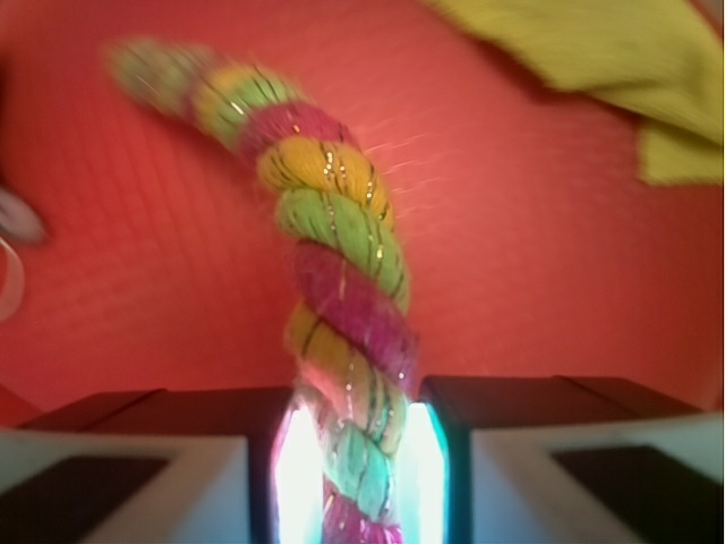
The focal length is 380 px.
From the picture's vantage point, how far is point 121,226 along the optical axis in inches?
5.57

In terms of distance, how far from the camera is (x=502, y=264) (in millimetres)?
148

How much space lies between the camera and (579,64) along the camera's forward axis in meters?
0.12

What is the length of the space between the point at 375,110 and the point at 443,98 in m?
0.03

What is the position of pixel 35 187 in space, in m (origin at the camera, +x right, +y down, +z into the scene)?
(-0.122, -0.036, 0.138)

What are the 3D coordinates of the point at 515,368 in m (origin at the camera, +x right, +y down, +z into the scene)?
(0.072, 0.038, 0.154)

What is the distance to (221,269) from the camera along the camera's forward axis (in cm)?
14.5

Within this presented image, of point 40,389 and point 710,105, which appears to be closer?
point 710,105

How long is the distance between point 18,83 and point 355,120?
0.14 m

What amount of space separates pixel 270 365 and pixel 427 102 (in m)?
0.12

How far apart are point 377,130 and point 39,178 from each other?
134 mm

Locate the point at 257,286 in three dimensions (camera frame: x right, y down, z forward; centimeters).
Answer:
(-3.4, 0.3, 14.6)

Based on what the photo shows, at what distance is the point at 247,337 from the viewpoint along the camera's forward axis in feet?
0.49

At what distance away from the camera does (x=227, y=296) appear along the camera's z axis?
0.480ft

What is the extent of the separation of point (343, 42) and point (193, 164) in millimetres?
72

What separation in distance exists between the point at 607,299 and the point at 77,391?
227mm

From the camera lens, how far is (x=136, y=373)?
5.89 inches

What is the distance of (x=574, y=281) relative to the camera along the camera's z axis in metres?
0.15

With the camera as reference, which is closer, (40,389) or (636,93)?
(636,93)

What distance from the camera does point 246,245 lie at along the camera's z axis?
0.472 ft
